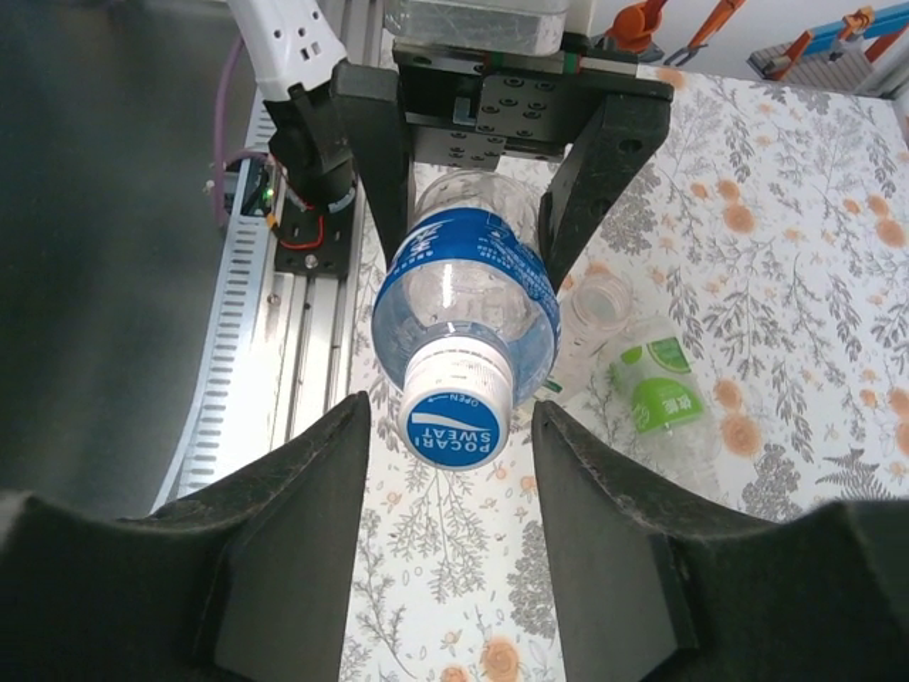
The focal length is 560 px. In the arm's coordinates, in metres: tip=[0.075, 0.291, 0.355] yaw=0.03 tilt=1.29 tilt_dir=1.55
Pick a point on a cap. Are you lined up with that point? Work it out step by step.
Cap: at (459, 380)
Where the gripper would land, going straight down: (450, 410)
Error right in the picture ≈ 0.001 m
Error up in the picture ≈ 0.004 m
Picture right, in the arm's axes = (cos(yaw), sin(yaw)) = (cos(0.03), sin(0.03)) = (1.000, 0.030)
Picture up, in the arm's axes = (-sin(yaw), cos(yaw)) = (-0.030, 1.000)
Move = error right × picture right + error up × picture up = 0.001 × (1.000, 0.030) + 0.004 × (-0.030, 1.000) = (0.001, 0.004) m
Goal = tip + move = (0.075, 0.291) + (0.001, 0.004) = (0.076, 0.295) m
Distance to move = √(0.001² + 0.004²) = 0.004 m
Lined up (within 0.02 m)? 0.004 < 0.02, so yes
